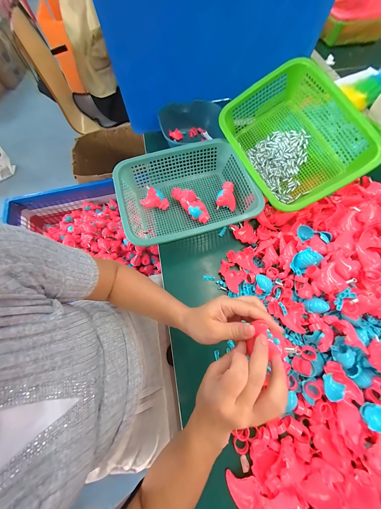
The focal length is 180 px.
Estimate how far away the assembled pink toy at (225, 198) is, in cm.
53.8
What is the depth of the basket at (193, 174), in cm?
52.1
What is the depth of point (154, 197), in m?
0.516
